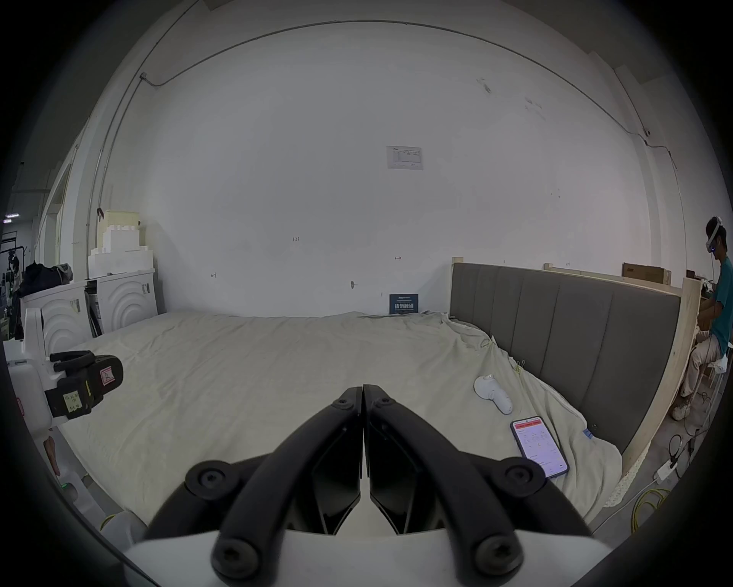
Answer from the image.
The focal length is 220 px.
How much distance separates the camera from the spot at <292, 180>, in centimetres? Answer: 117.2
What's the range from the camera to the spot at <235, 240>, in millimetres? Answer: 1226
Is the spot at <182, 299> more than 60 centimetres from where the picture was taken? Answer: yes
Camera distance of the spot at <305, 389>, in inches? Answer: 20.3
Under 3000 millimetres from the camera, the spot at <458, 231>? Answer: yes
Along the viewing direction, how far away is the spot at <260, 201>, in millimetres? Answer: 1190
